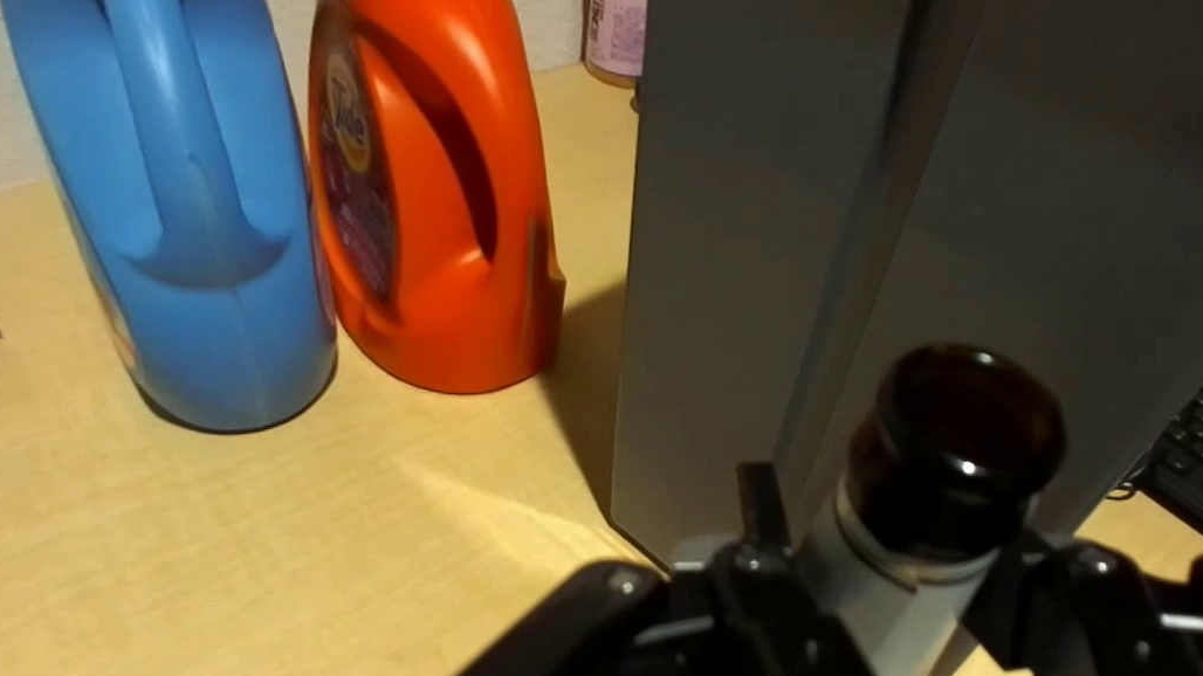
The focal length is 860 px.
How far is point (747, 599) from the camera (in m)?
0.116
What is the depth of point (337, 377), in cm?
52.5
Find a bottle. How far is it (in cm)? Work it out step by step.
Location: (932, 509)
Edges: (845, 469), (996, 556)
Apparent size = √((996 - 845)² + (556 - 469)²) = 174 px
True size ≈ 2.5 cm
Distance = focal length × true size / apparent size = 860 × 2.5 / 174 = 12.4 cm
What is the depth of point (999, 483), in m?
0.116
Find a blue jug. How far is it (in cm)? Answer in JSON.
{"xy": [219, 316], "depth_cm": 41.5}
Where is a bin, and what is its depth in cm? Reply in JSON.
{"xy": [744, 281], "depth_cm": 31.8}
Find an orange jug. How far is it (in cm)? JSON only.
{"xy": [440, 322], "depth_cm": 49.6}
